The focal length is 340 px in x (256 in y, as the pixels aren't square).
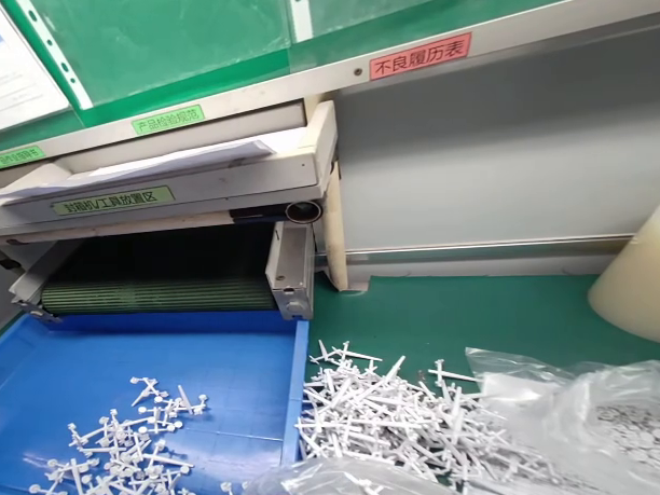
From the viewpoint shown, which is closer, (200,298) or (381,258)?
(200,298)

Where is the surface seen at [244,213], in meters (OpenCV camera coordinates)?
(-0.075, -0.041, 0.314)

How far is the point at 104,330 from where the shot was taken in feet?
1.771

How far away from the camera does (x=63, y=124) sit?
39.3cm

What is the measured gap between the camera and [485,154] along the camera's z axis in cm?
55.5

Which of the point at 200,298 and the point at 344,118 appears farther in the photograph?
the point at 344,118

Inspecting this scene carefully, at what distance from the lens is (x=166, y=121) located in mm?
386

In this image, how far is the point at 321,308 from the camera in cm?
57.5

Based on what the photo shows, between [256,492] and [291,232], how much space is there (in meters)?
0.403

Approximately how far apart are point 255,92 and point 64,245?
1.438 feet

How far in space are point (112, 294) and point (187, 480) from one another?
34.0cm

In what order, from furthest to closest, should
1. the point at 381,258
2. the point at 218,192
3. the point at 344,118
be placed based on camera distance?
1. the point at 381,258
2. the point at 344,118
3. the point at 218,192

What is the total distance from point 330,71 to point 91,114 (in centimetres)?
26.7

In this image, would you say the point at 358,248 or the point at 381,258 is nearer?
the point at 358,248

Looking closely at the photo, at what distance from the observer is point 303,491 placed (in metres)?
0.212

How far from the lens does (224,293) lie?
1.422 ft

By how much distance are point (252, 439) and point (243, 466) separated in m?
0.040

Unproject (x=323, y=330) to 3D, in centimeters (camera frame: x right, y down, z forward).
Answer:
(-0.5, 16.9, 52.9)

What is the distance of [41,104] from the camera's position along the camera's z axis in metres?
0.370

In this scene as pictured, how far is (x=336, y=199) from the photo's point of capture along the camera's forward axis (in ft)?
1.635

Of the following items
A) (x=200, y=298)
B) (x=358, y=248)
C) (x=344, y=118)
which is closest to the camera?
(x=200, y=298)

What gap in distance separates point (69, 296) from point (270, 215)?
1.276 feet

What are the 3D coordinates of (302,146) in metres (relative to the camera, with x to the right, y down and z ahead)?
(-0.022, -0.094, 0.275)
